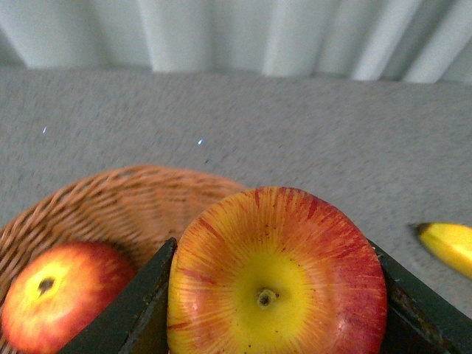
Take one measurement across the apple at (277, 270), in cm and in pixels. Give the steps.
Real size: about 5.4 cm
Opposite edges: (171, 270), (381, 270)
Size in the image = 381 - 171 = 210 px
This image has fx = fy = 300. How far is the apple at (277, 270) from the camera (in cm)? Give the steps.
Depth = focal length * real size / size in the image = 300 * 5.4 / 210 = 7.7 cm
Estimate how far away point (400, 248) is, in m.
0.27
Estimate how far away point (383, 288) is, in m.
0.07
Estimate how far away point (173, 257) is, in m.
0.08
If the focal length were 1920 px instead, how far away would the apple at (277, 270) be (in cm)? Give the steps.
Depth = focal length * real size / size in the image = 1920 * 5.4 / 210 = 49.4 cm
